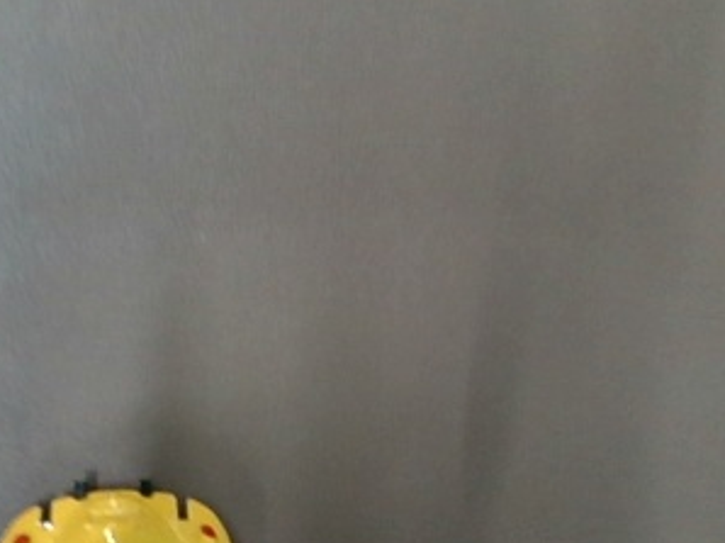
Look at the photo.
Is the camera more than 100 millimetres away from pixel (521, 49)? Return a boolean.
Answer: True
What's the 3D distance pixel (521, 49) to pixel (208, 161)?
Answer: 63 millimetres
Looking at this photo, what's the depth of pixel (208, 161)?
Answer: 173 millimetres
How far away from the viewer does pixel (1, 298) sit?
Answer: 163 millimetres
How distant is pixel (295, 334) from pixel (1, 298)?
Answer: 54 millimetres
